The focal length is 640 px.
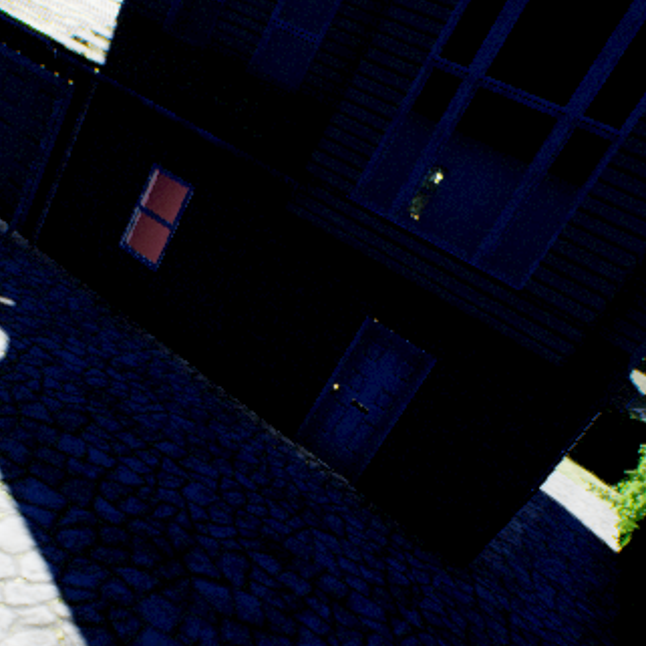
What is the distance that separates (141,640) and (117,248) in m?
9.01

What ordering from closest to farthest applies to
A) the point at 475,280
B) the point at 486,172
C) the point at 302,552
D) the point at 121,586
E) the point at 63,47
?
the point at 121,586
the point at 302,552
the point at 475,280
the point at 63,47
the point at 486,172

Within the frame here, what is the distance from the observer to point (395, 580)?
7417mm

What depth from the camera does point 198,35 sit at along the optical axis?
13953 mm

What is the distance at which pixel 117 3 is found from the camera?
16.9 metres

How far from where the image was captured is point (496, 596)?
342 inches

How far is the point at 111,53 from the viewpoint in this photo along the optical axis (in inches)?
441

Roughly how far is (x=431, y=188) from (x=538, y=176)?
7309cm

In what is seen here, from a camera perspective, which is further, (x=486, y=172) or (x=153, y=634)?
(x=486, y=172)

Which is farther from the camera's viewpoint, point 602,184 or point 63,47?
point 63,47

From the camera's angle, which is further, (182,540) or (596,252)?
(596,252)

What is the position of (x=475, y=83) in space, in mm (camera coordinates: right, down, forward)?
(1714, -2674, 8599)

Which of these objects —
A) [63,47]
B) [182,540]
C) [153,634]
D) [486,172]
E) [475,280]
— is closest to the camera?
[153,634]

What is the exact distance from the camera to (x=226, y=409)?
9.90 metres

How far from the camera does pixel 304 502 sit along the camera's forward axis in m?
8.15

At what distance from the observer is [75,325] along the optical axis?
976 centimetres

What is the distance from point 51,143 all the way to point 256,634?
11075 millimetres

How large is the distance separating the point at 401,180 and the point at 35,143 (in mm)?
10977

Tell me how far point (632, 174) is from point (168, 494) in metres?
5.97

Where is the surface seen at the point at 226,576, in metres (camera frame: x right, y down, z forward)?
(-0.88, 2.33, 5.51)

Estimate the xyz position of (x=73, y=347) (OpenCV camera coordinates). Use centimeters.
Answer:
(-354, 37, 883)

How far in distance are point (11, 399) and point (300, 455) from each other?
4.64 m

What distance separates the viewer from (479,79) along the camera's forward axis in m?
8.58
